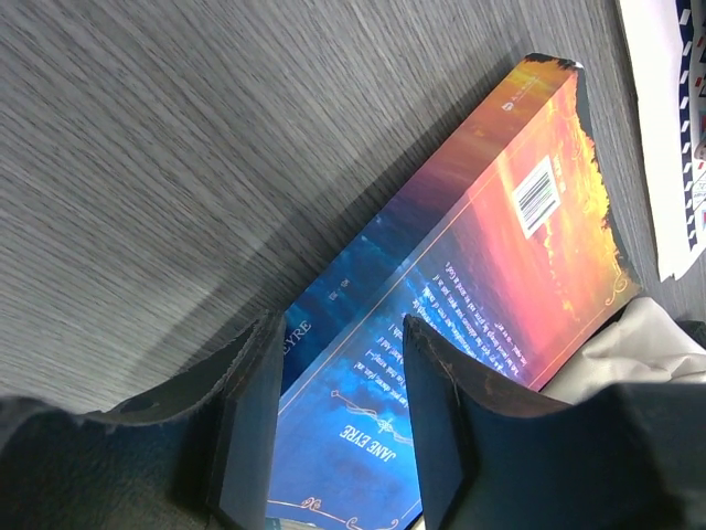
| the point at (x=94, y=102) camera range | 11.7 centimetres. |
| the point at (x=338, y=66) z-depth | 14.4 centimetres. |
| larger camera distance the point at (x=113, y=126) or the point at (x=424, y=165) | The point at (x=424, y=165). |
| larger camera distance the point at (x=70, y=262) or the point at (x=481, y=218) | The point at (x=481, y=218). |
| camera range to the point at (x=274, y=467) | 16.7 centimetres. |
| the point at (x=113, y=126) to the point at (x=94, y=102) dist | 0.7 centimetres. |
